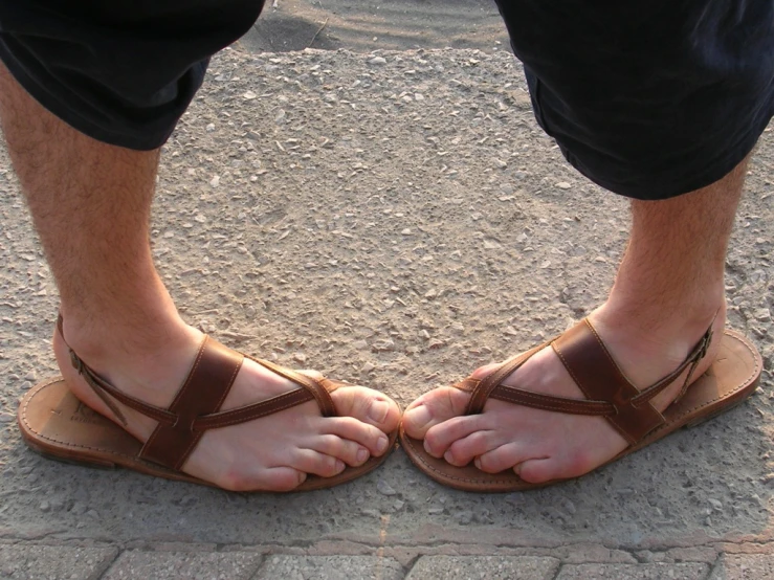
Find the depth of the brick paving stone at [183, 566].
a: 18 inches b: 34 inches
b
Estimate the depth separation of the spot at [6, 221] relative to the brown leather sandal at [175, 424].
a: 9 inches b: 5 inches c: 2 inches d: 3 inches
a
distance from camera to the spot at [91, 40]?
a: 47 inches b: 28 inches c: 79 inches d: 17 inches
b
I need to know which is nearer the camera, the spot at [25, 239] or the spot at [624, 306].
a: the spot at [624, 306] b: the spot at [25, 239]
a
